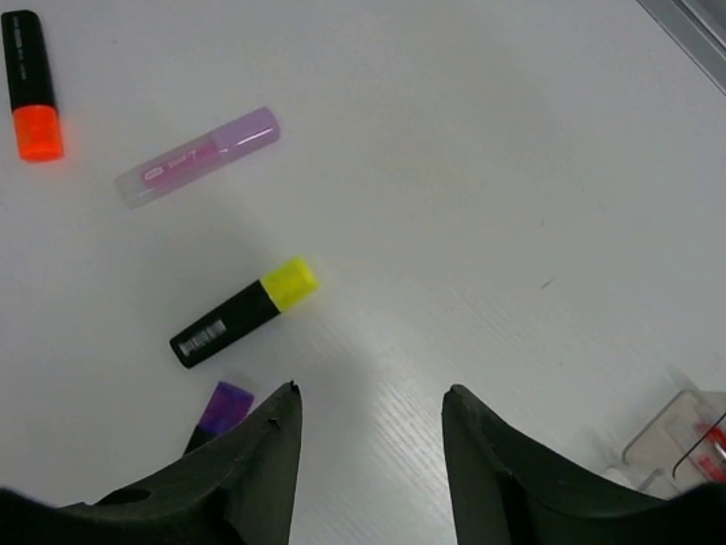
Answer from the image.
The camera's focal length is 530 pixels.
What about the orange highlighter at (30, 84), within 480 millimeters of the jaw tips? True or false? true
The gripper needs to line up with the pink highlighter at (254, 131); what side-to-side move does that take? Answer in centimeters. left: 8.3 centimeters
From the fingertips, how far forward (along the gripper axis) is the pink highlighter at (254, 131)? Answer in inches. 10.2 inches
